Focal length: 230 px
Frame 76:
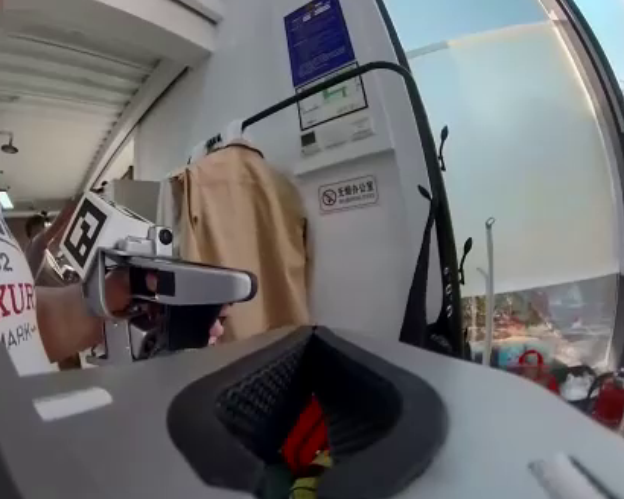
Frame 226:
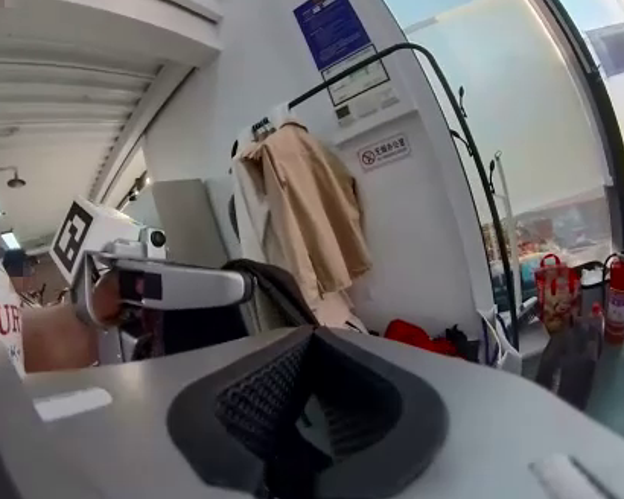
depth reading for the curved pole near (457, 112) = 0.626 meters
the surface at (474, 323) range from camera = 1.032 meters
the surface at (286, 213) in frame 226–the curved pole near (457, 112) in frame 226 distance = 0.708 meters
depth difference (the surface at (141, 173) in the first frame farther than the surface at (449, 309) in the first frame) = 1.306 meters
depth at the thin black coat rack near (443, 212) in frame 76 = 0.507 meters
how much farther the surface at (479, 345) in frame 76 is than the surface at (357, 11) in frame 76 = 0.495 meters
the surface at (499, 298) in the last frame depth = 1.128 meters
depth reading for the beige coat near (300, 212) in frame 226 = 0.815 meters
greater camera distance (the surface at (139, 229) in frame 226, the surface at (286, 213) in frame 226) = The surface at (286, 213) in frame 226
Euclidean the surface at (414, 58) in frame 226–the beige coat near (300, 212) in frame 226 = 0.871 meters
